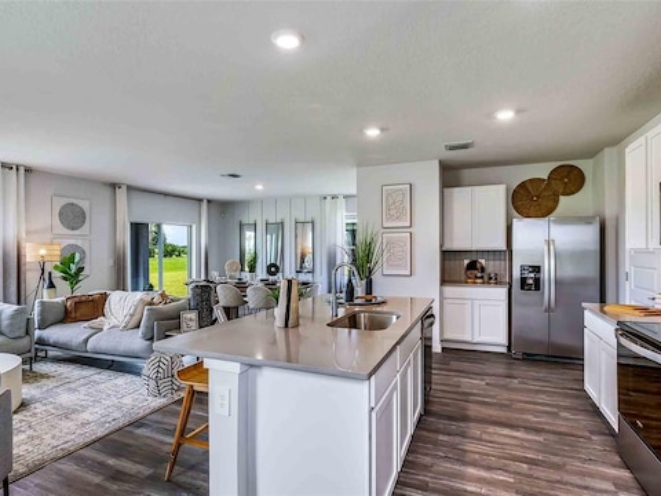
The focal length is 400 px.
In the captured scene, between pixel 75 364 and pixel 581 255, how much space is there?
6.02 metres

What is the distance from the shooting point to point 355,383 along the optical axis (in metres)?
1.71

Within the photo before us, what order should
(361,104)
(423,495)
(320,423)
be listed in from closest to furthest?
1. (320,423)
2. (423,495)
3. (361,104)

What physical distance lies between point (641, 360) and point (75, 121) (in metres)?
4.45

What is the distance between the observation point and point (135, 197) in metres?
7.55

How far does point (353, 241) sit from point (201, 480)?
6382mm

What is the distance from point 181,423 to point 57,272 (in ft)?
16.1

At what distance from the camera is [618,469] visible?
98.7 inches

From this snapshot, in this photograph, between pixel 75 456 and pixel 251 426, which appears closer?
pixel 251 426

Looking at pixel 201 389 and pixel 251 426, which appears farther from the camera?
pixel 201 389

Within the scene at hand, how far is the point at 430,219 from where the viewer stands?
17.3 feet

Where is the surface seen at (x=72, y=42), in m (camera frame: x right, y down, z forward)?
(-1.40, -1.12, 2.16)

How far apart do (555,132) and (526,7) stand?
244 centimetres

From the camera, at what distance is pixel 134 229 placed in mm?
7638

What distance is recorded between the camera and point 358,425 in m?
1.70

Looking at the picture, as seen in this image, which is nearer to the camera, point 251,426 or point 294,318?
point 251,426

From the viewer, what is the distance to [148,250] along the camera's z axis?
26.2ft

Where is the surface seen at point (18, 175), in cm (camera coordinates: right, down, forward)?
(-427, -99, 541)

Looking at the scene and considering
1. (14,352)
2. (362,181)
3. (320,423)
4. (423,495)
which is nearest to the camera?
(320,423)

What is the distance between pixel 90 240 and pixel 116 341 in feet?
10.0

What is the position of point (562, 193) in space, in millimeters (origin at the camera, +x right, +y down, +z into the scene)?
(3037, -714, 5401)

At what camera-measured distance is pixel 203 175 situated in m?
6.20

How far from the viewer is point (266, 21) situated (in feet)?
6.58
